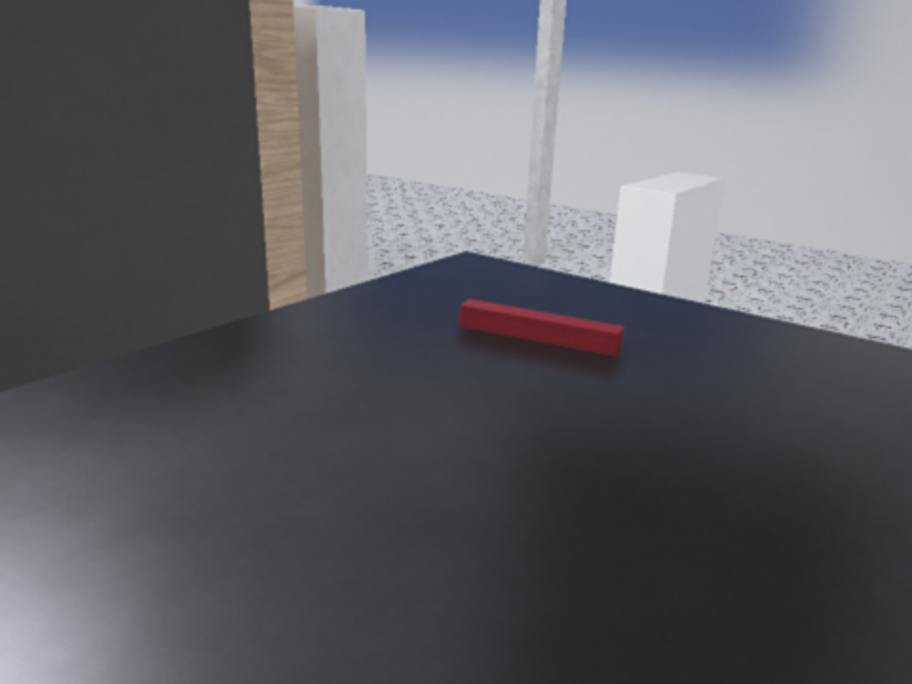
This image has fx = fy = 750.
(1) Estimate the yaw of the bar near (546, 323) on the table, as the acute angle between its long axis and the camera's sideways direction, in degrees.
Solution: Roughly 25 deg.
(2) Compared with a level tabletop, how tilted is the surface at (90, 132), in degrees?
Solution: Roughly 90 deg.
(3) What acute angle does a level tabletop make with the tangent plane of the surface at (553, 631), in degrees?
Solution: Roughly 0 deg.
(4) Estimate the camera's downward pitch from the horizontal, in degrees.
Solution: Roughly 21 deg.
